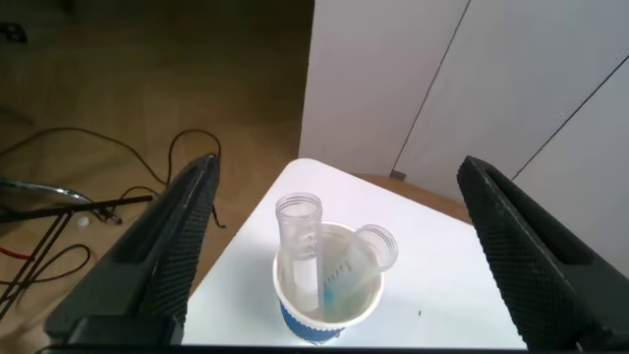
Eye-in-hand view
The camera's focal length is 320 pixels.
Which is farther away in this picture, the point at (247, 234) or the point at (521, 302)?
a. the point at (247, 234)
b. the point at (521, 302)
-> a
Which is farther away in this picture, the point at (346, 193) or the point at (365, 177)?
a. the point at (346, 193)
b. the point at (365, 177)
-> b
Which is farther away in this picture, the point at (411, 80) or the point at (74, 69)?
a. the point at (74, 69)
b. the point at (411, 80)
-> a
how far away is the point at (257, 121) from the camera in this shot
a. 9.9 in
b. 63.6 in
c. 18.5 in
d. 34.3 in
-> b
